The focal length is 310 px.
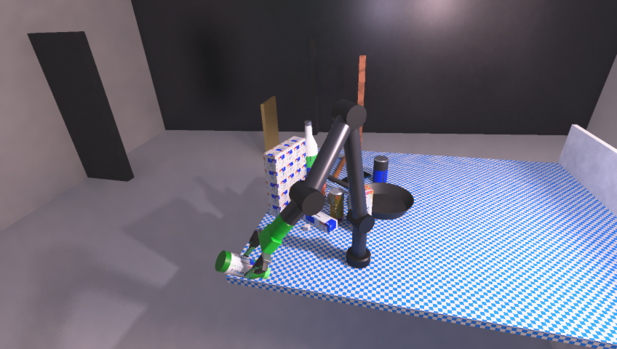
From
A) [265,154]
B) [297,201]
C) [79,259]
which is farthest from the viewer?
[79,259]

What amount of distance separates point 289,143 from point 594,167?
1286mm

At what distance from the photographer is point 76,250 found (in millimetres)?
2228

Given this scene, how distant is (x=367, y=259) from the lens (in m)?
0.948

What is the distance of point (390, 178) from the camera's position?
146.9 centimetres

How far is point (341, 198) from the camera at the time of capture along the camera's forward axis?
3.677ft

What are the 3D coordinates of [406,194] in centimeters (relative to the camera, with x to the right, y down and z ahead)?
(40.8, 8.3, 127.4)

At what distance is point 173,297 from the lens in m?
1.818

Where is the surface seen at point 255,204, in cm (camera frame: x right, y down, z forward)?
(-47.0, 26.6, 268.5)

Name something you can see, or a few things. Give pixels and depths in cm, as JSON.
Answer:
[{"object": "box", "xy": [284, 171], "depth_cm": 115.8}, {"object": "can", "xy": [380, 169], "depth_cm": 137.9}, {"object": "pan", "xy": [385, 199], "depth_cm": 129.8}]

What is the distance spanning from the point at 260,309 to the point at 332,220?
0.918 m

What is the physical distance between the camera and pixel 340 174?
152.7 centimetres

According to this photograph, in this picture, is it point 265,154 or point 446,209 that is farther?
point 446,209

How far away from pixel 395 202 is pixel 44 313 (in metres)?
2.054

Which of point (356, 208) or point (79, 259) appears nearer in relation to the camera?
point (356, 208)

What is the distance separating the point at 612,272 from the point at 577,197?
1.506 ft

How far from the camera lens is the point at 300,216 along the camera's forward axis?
2.244ft

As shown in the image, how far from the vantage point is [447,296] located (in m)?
0.855
